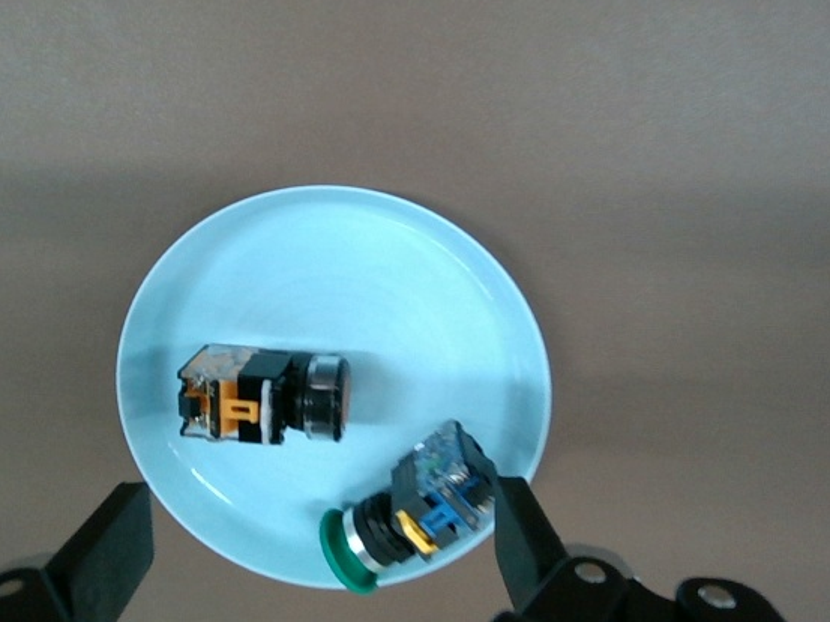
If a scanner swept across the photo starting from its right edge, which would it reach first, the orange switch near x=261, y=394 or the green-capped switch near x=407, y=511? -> the green-capped switch
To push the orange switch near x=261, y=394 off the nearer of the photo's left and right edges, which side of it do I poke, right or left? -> right
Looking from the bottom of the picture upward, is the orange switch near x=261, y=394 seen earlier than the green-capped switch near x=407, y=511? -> no
